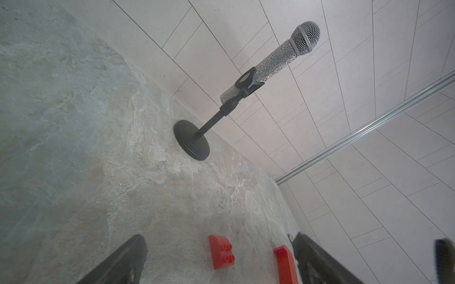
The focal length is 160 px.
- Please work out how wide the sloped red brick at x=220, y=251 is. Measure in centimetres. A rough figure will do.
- Around 4 cm across.
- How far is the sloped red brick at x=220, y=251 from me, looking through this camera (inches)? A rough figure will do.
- Around 10 in.
